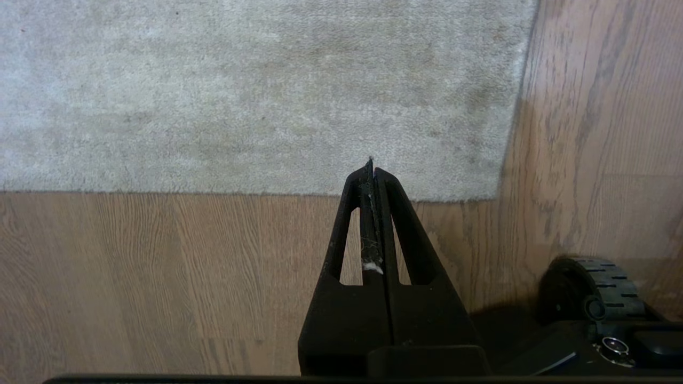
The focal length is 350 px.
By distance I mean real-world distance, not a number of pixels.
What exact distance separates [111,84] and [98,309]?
43.1 cm

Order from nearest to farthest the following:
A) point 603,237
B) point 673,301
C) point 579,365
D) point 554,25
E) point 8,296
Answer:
point 579,365, point 554,25, point 603,237, point 673,301, point 8,296

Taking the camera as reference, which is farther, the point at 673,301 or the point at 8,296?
the point at 8,296

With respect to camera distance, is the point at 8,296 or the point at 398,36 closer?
the point at 398,36

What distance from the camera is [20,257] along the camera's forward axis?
60.5 centimetres

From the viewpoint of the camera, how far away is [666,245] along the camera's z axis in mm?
531

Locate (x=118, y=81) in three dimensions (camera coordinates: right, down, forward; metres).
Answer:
(-0.300, -0.159, 0.459)

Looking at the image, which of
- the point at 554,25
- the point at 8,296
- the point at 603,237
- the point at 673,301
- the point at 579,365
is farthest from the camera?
the point at 8,296

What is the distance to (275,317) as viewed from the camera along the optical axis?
61.0cm

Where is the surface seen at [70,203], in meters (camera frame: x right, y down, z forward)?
(-0.437, 0.006, 0.550)

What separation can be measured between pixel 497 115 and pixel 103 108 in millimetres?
540

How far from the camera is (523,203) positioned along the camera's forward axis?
0.52 meters

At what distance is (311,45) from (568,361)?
17.91 inches

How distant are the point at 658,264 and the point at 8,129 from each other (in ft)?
3.33

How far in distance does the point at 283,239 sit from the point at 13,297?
54.5 centimetres

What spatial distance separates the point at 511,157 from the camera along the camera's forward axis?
0.49 metres

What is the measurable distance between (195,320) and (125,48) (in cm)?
45.9

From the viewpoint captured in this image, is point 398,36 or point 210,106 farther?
point 210,106

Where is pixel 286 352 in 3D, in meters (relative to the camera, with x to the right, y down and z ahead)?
(-0.102, 0.288, 0.642)

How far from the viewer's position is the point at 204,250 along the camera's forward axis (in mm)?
562

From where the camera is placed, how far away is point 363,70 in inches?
17.52

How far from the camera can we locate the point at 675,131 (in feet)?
1.54

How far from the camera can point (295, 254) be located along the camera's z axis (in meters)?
0.56
